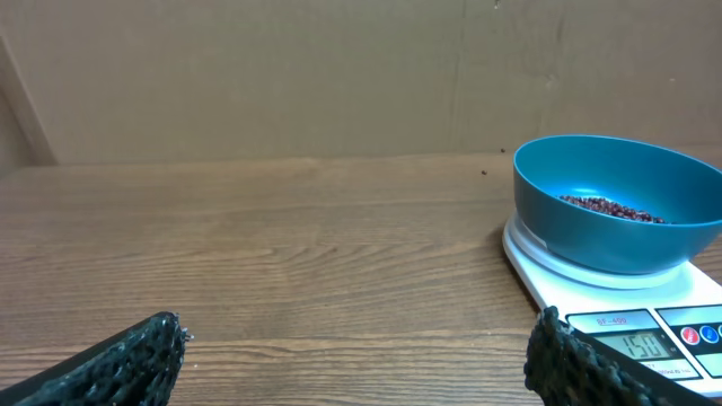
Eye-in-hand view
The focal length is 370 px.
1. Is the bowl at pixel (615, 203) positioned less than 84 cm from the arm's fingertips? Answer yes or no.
yes
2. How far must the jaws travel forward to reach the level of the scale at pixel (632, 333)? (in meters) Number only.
0.130
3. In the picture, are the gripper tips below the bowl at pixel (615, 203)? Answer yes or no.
yes
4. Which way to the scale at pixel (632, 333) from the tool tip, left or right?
right
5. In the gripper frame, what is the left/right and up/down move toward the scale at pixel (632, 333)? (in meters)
0.202 right, 0.133 down
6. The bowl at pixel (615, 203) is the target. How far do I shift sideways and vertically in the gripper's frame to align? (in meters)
0.260 right, 0.092 down
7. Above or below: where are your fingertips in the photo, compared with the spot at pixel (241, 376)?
above
